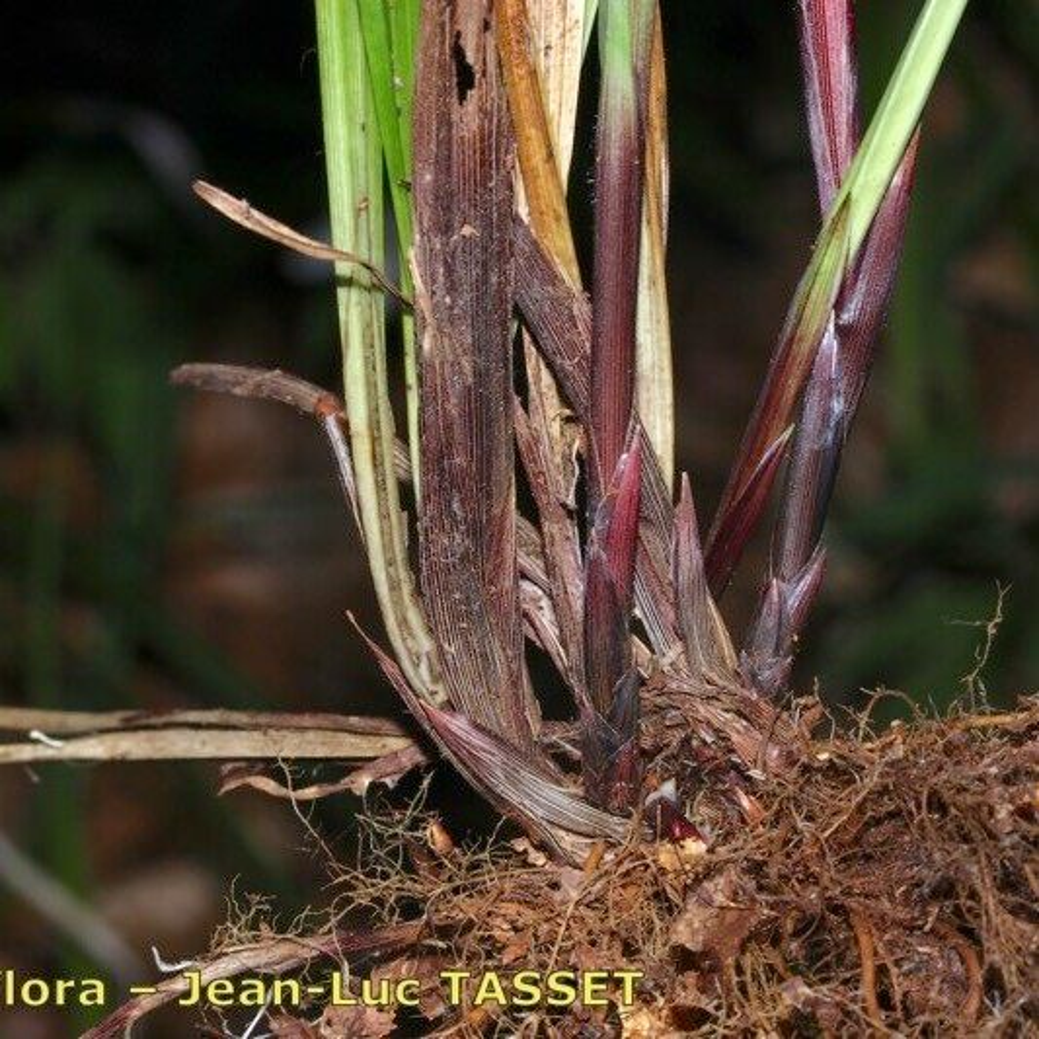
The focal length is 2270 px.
Is it more than 4 inches from the camera to the dead leaf fragment seen at (716, 919)? Answer: Yes.
camera to the grass blade seen at (655, 275) distance pls
Report lengths in inches. Tell me briefly. Answer: It's 7.8 inches away.
How much distance separates the camera from the spot at (632, 461)? Report lengths in inches. Tell me briefly. Answer: Depth: 7.5 inches.
I'd like the distance from the camera to the spot at (384, 149). Report lengths in inches. Tell me briefly. Answer: Around 7.5 inches.
Estimate how far from the lens the spot at (355, 193) is. Report lengths in inches. Tell me briefly. Answer: Depth: 7.6 inches.
Please tell me the depth of the spot at (480, 498) as seen from the camera. Report lengths in inches. Tell me briefly. Answer: The spot at (480, 498) sits about 7.5 inches away.
